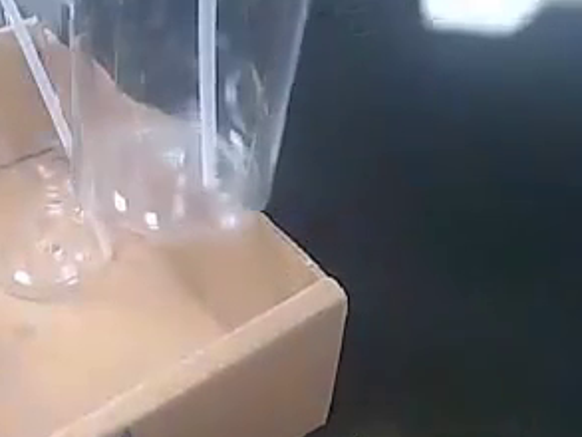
<question>Compare the spot at (227,412) with the spot at (477,145): which one is closer to the camera?</question>
<answer>the spot at (227,412)</answer>
<question>Tell me how far it is between the spot at (24,275) and the spot at (34,418).</question>
<answer>around 48 mm</answer>
<question>What's the camera's distance to the spot at (14,72)?</question>
<answer>around 225 mm</answer>
